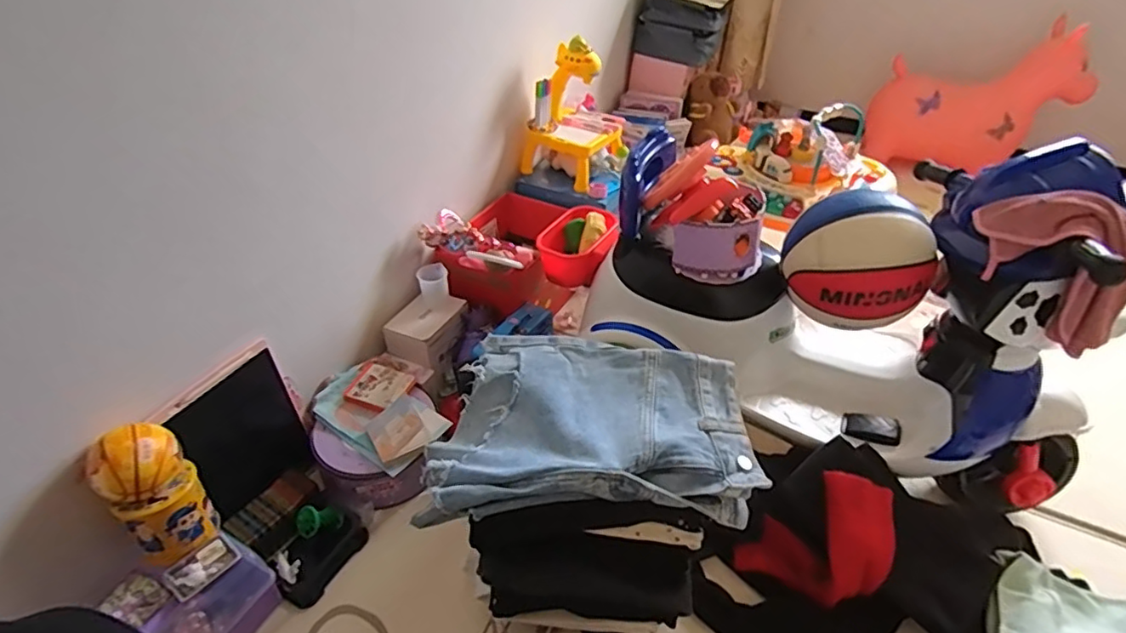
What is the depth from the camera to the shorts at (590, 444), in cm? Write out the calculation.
Edges: (424, 480), (771, 482)
Real size across the view ≈ 40.5 cm
Size in the image = sqrt((771 - 424)^2 + (482 - 480)^2) = 347 px
Focal length ≈ 580 px
Depth = focal length * real size / size in the image = 580 * 40.5 / 347 = 67.7 cm
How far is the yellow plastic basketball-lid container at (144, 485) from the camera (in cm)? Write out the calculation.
Edges: (111, 430), (194, 551)
Real size across the view ≈ 18.0 cm
Size in the image = sqrt((194 - 111)^2 + (551 - 430)^2) = 147 px
Depth = focal length * real size / size in the image = 580 * 18.0 / 147 = 71.0 cm
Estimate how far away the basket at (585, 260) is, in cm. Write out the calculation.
Edges: (535, 238), (618, 238)
Real size across the view ≈ 15.9 cm
Size in the image = 618 - 535 = 83 px
Depth = focal length * real size / size in the image = 580 * 15.9 / 83 = 111.1 cm
